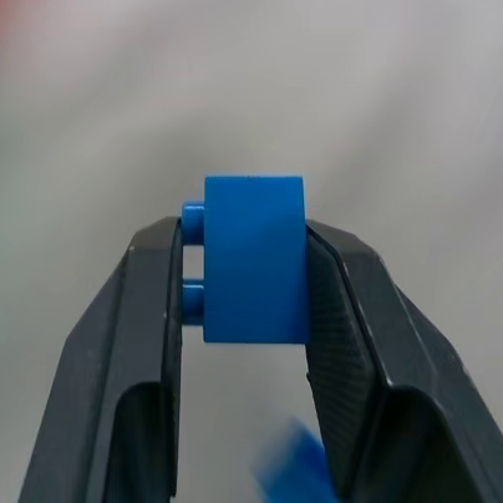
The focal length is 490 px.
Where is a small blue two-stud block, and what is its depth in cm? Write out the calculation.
Pixel: (250, 294)
Edges: (244, 175), (246, 342)
Apparent size = √((246 - 244)² + (342 - 175)²) = 167 px
Physical size ≈ 3.0 cm
Distance = focal length · physical size / apparent size = 490 · 3.0 / 167 = 8.8 cm
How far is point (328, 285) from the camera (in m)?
0.074
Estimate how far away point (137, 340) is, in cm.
6.3
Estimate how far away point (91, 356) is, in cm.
6.3
